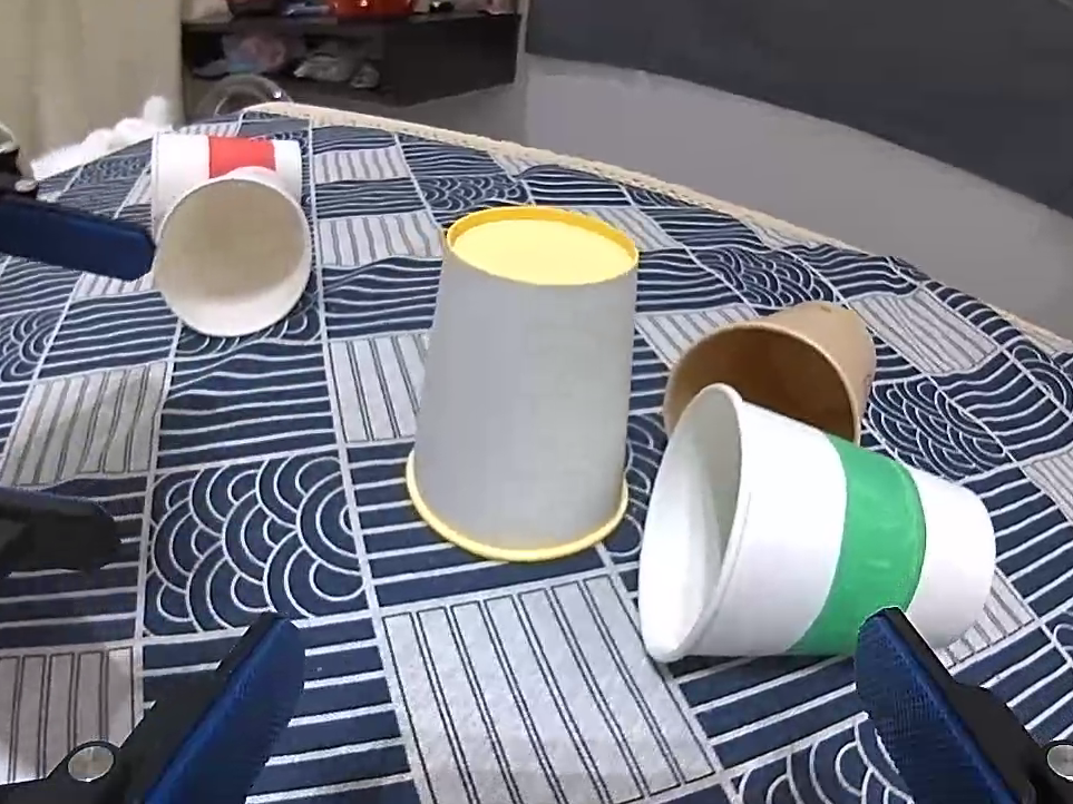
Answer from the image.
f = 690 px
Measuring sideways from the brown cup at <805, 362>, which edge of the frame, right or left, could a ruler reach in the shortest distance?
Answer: Right.
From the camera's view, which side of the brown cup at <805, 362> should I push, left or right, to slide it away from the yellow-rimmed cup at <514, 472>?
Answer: Left.
